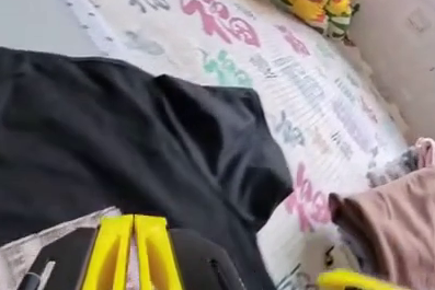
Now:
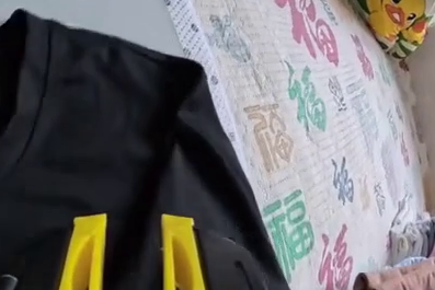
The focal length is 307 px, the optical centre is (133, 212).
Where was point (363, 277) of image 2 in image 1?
[334, 196]
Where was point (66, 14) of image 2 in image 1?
[12, 45]
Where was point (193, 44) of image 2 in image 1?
[110, 48]
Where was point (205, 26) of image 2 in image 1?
[120, 37]
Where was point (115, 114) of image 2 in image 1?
[50, 92]
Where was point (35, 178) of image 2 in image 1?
out of view
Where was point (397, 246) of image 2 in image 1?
[380, 185]
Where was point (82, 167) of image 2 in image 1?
[30, 123]
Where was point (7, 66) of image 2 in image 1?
out of view
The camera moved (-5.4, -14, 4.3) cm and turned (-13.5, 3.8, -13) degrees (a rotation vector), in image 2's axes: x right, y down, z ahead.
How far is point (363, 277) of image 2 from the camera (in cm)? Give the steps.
In image 1: (334, 196)
Lens distortion: too large to triangulate
Depth ≈ 35.1 cm
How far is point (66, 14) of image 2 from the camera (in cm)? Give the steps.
In image 1: (12, 45)
Lens distortion: too large to triangulate
Depth ≈ 20.8 cm
